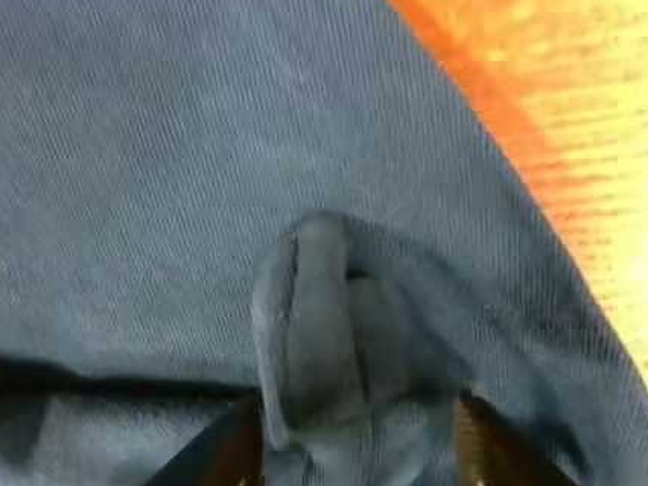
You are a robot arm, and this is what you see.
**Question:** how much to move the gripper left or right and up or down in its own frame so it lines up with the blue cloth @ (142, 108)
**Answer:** 4.7 centimetres to the left, 5.3 centimetres up

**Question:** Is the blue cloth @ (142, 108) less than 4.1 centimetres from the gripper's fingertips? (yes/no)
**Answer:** No

